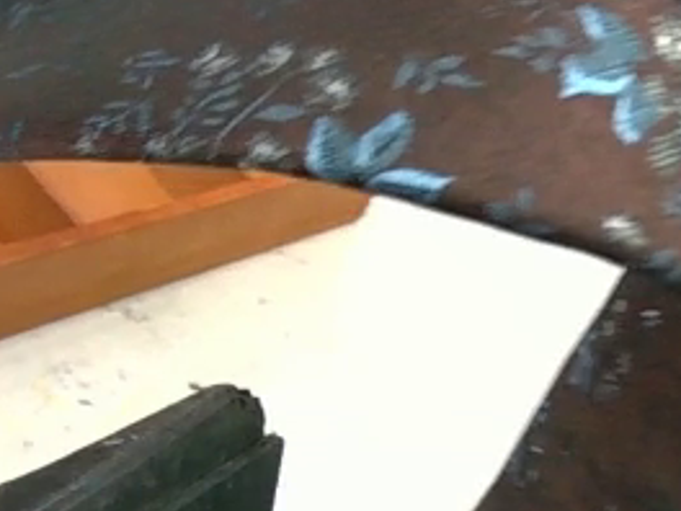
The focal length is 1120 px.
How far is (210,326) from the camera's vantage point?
1.673ft

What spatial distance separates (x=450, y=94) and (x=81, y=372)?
39.6 centimetres

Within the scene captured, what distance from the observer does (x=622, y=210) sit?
0.09 metres

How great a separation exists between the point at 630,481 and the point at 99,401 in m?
0.34

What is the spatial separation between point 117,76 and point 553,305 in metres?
0.53

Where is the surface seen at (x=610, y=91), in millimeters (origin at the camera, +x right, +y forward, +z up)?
(22, 92, 14)

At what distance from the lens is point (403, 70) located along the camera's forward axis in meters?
0.09

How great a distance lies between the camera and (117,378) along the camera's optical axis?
0.47 meters

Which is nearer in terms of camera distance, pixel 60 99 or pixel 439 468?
pixel 60 99

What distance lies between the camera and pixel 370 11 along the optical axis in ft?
0.32

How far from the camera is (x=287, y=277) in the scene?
54.9cm

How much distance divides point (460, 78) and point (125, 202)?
457mm

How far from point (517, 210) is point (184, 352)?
0.42m

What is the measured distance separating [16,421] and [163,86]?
1.199 feet

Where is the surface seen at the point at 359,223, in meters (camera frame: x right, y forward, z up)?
(0.012, 0.598, 0.017)

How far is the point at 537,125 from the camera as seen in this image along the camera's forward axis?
89 millimetres

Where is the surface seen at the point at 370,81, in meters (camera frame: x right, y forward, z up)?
(0.003, 0.093, 0.014)

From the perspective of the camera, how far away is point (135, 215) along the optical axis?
470 mm

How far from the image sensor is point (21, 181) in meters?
0.47
